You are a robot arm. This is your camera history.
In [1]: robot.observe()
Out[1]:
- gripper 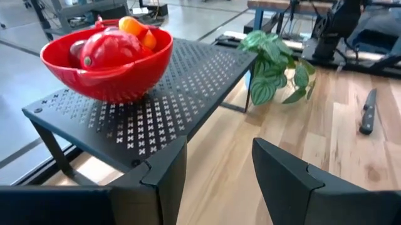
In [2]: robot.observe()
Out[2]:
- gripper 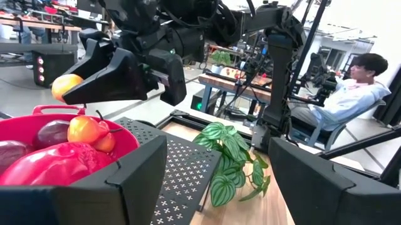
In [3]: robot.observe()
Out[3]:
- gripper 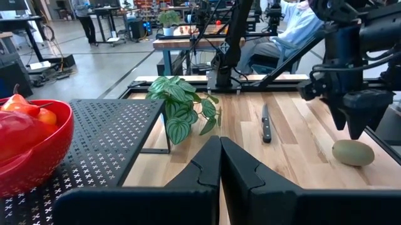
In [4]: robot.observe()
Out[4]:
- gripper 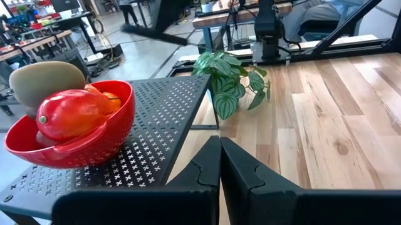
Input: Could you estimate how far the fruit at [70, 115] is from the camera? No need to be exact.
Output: approx. 8 in
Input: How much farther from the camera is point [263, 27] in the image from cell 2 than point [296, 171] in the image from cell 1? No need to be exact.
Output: 14 in
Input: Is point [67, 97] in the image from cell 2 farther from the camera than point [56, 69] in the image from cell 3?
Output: no
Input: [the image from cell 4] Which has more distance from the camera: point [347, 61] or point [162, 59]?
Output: point [162, 59]
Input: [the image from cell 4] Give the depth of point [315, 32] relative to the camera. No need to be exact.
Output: approx. 79 in
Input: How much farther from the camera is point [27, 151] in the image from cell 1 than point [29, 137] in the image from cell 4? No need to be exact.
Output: 49 in
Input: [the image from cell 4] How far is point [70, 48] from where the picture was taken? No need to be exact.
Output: approx. 149 in
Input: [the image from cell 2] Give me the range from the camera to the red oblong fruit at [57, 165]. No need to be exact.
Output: approx. 6 in
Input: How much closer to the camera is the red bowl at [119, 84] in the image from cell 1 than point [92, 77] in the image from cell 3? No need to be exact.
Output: 143 in
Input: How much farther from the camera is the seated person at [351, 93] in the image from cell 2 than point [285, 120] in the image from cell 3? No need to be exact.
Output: 44 in
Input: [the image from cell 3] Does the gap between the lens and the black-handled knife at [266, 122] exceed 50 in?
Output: no
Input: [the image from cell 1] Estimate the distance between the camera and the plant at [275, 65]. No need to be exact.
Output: approx. 17 in
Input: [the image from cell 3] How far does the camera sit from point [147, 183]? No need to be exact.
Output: approx. 16 in
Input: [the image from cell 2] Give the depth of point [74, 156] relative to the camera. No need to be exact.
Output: approx. 6 in
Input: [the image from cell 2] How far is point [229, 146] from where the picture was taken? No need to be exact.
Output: approx. 17 in
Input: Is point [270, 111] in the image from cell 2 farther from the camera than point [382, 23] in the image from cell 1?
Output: no
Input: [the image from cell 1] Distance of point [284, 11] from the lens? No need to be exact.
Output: approx. 63 in
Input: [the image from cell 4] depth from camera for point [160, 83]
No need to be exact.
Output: approx. 17 in
